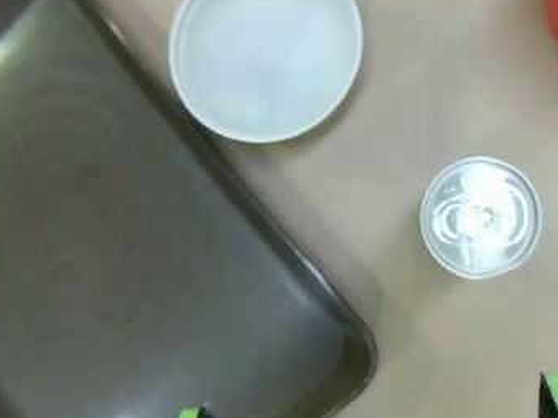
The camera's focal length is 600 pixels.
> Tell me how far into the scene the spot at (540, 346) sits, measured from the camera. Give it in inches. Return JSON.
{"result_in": 13.9}
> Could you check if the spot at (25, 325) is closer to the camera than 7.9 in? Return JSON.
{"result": false}
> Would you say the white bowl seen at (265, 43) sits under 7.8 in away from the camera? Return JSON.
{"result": false}
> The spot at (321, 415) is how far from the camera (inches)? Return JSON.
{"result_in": 13.5}
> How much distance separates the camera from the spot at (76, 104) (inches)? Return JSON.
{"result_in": 14.7}
